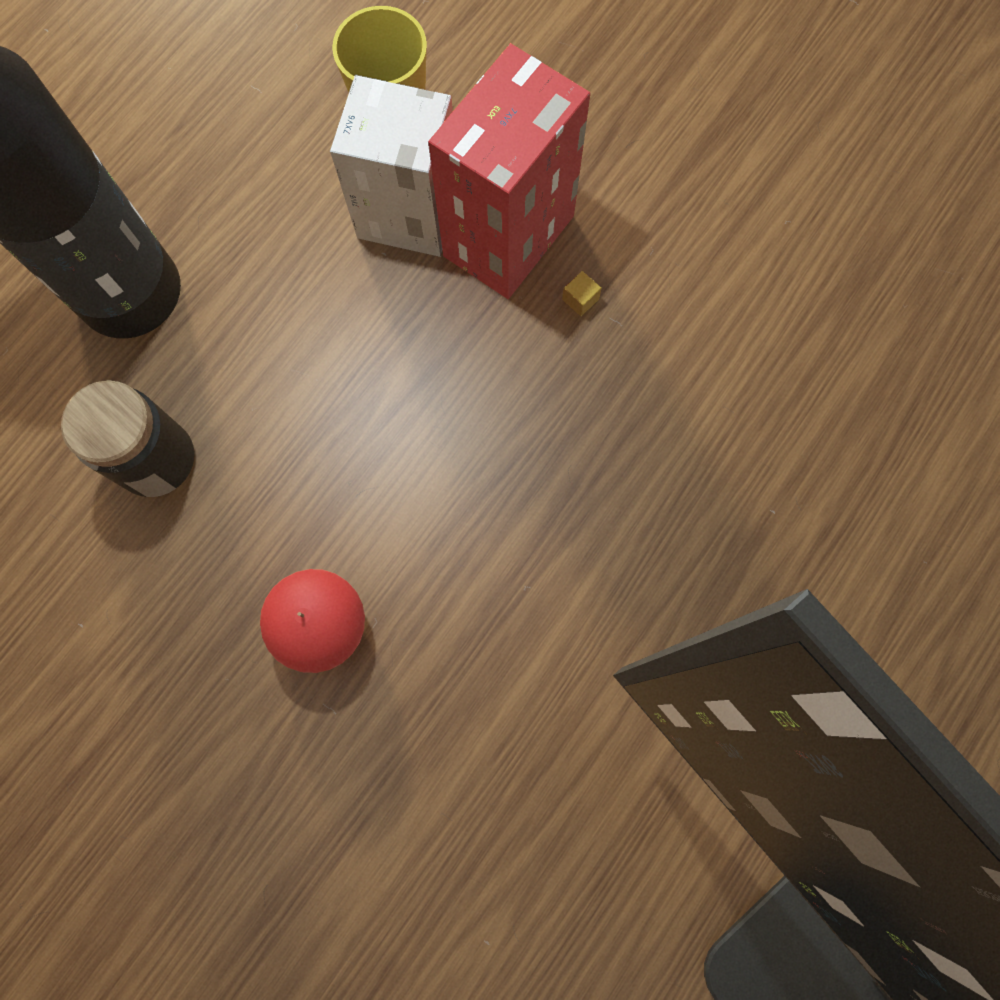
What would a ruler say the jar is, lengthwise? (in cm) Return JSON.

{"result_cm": 10.4}

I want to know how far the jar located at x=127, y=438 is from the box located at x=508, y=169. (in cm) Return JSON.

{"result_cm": 31.5}

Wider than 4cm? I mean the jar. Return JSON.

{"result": true}

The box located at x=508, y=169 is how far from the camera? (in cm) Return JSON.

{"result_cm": 60.1}

